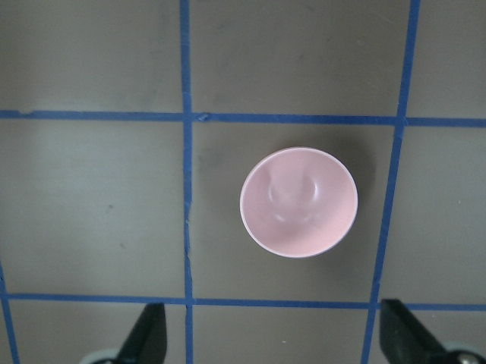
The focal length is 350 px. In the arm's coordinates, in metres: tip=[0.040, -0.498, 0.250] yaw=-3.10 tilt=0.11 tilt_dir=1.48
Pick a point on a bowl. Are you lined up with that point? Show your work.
Bowl: pixel (299, 195)
Where the gripper would land: (259, 189)
Gap right in the picture ≈ 0.046 m
Gap up in the picture ≈ -0.011 m
Picture right, in the arm's axes = (cos(yaw), sin(yaw)) = (cos(-3.10), sin(-3.10)) = (-0.999, -0.042)
Picture up, in the arm's axes = (-sin(yaw), cos(yaw)) = (0.042, -0.999)
Move = gap right × picture right + gap up × picture up = 0.046 × (-0.999, -0.042) + (-0.011) × (0.042, -0.999) = (-0.046, 0.009) m
Goal = tip + move = (0.040, -0.498) + (-0.046, 0.009) = (-0.006, -0.489) m
Length of the move = √((-0.046)² + 0.009²) = 0.047 m
Lined up (within 0.02 m)? 0.047 ≥ 0.02, so no
